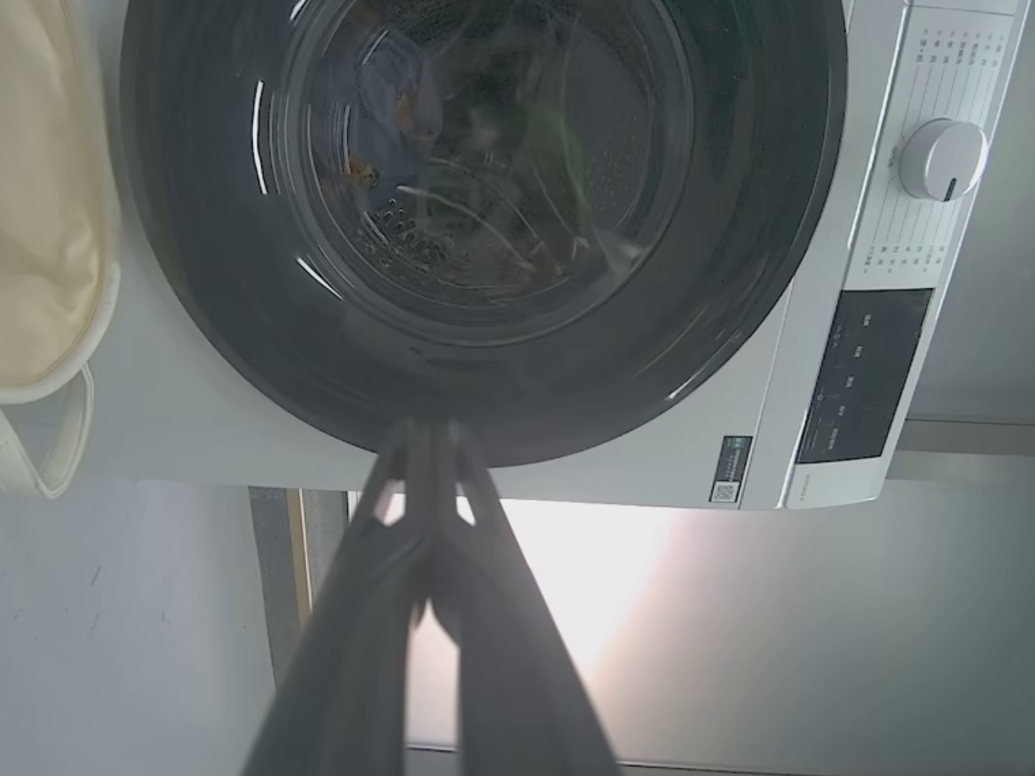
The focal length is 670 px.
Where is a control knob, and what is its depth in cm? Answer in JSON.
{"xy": [941, 161], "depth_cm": 43.9}
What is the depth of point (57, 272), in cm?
47.8
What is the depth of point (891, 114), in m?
0.44
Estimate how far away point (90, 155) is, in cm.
48.7
